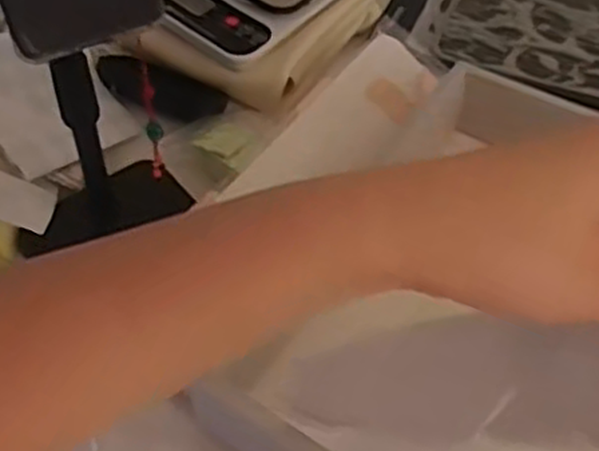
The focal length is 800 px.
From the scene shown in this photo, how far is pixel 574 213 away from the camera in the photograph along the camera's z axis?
9.95 inches

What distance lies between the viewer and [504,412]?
1.168 ft

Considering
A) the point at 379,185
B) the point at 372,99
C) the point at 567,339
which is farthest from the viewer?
the point at 372,99

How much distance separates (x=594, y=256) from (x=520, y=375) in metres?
0.098

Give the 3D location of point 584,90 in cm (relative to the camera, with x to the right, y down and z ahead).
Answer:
(23.2, -11.1, 67.4)

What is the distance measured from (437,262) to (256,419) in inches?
9.36

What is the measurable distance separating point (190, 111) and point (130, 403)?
0.427 m

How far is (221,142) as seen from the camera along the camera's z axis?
1.978ft

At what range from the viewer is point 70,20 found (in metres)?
0.374

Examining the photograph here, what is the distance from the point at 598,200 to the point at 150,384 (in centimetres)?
16.6

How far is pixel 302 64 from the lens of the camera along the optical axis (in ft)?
2.143

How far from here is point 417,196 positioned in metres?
0.242

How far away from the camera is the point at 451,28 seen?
2.379 feet

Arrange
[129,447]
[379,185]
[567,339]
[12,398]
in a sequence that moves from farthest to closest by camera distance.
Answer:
[129,447], [567,339], [12,398], [379,185]

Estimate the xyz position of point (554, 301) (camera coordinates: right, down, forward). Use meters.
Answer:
(0.079, 0.024, 0.259)

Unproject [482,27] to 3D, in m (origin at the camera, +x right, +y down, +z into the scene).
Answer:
(0.163, -0.178, 0.730)

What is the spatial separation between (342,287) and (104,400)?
10.1 centimetres

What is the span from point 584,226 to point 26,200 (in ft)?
1.330

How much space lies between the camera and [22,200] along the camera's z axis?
545 mm

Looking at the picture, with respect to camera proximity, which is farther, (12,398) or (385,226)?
(12,398)

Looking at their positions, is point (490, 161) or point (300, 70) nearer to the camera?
point (490, 161)

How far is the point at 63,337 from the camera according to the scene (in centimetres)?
28.2

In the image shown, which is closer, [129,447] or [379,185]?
[379,185]
